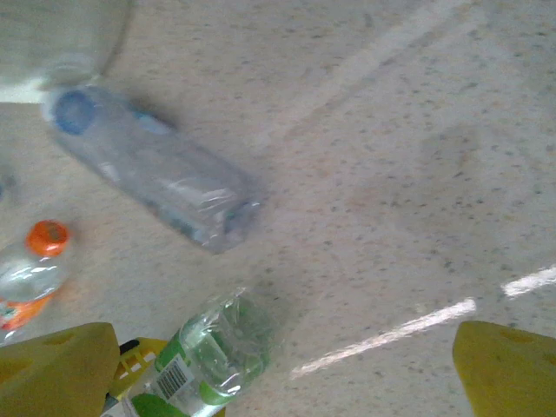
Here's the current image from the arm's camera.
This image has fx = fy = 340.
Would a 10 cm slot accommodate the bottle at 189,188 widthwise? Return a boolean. true
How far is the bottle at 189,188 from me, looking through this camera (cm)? 19.7 cm
